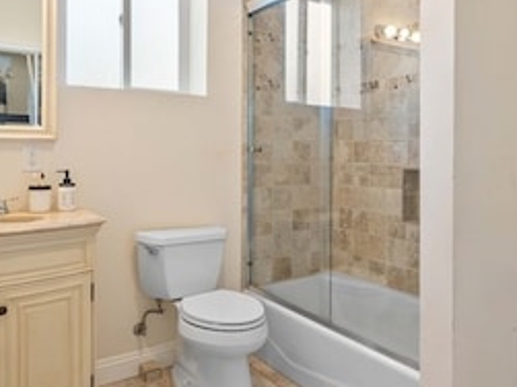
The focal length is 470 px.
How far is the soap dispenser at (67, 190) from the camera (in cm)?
207.4
